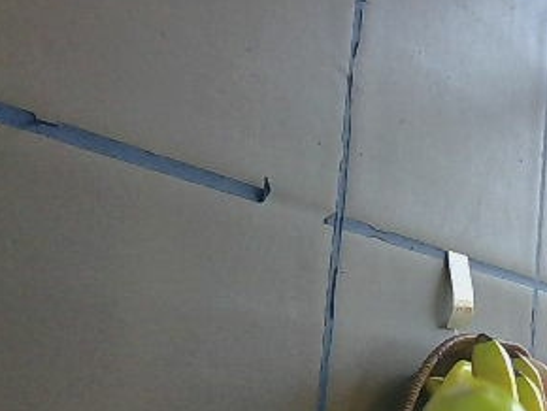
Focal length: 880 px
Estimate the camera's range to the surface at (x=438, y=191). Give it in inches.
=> The depth is 31.2 in.
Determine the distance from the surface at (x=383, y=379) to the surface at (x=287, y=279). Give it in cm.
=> The distance is about 15.3 cm.
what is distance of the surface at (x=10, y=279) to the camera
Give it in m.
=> 0.445 m from the camera.
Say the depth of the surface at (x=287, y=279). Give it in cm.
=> I'd estimate 61.5 cm.
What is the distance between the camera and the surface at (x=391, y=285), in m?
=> Approximately 0.723 m.
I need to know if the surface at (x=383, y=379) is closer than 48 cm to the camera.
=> No
